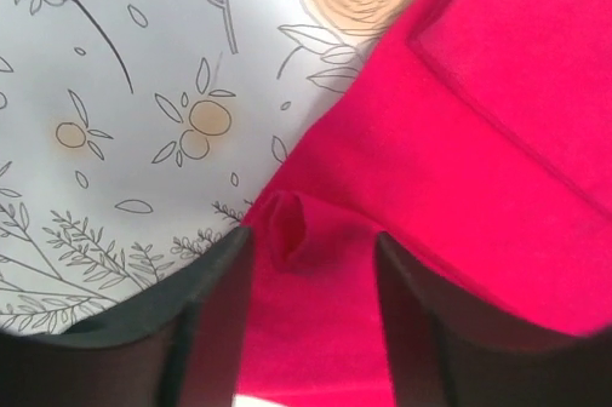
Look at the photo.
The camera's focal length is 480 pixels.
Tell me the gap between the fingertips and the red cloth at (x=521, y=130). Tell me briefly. The gap between the jaw tips and the red cloth at (x=521, y=130) is about 82 millimeters.
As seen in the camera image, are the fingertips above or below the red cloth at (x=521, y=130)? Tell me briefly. The fingertips appear below the red cloth at (x=521, y=130) in the camera image.
